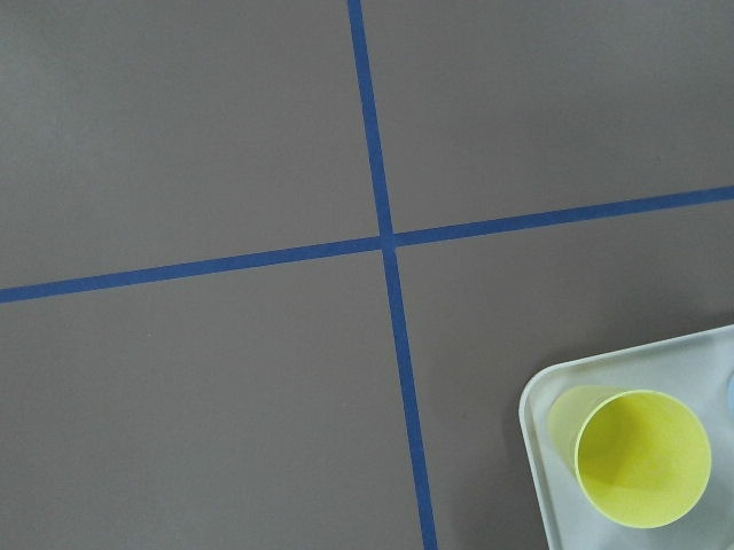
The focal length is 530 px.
Prompt: Give me the range from the camera to point (99, 474). Measure in inches.
Response: 15.1 inches

Prompt: If you measured straight from point (544, 237) to point (99, 474) with a ruler, what would you get? Measure in inches.
Response: 14.4 inches

Prompt: Depth estimate for point (544, 237), please. Measure in inches.
Response: 15.3 inches

Prompt: How far into the scene is point (244, 474), counting from the camera? Measure in inches.
Response: 15.1 inches

